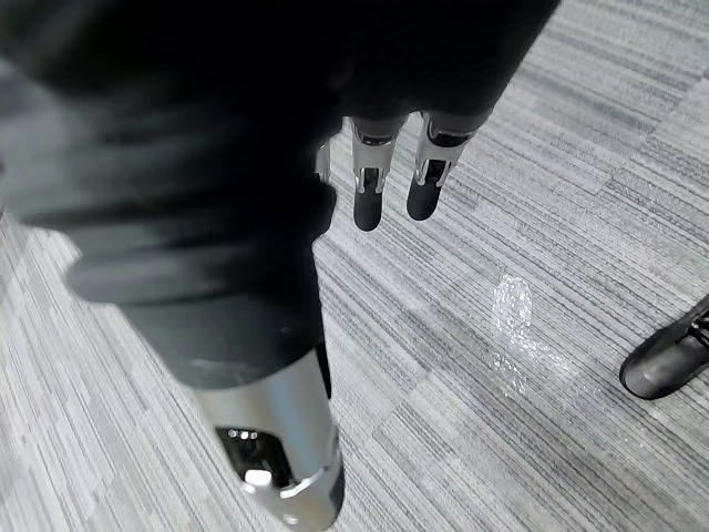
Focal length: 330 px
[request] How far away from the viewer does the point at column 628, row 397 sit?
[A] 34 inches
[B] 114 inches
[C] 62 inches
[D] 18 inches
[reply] [D] 18 inches
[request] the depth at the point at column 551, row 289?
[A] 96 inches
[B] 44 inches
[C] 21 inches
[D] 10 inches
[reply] [C] 21 inches
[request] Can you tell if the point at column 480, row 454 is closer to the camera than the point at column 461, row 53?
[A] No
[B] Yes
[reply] [A] No
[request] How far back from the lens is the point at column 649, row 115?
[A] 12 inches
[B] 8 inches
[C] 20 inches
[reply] [C] 20 inches
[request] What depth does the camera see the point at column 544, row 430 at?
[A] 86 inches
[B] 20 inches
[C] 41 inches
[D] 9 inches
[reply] [B] 20 inches
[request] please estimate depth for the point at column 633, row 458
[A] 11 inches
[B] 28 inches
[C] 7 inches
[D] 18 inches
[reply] [D] 18 inches
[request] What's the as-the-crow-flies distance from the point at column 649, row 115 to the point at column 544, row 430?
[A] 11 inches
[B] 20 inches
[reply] [B] 20 inches
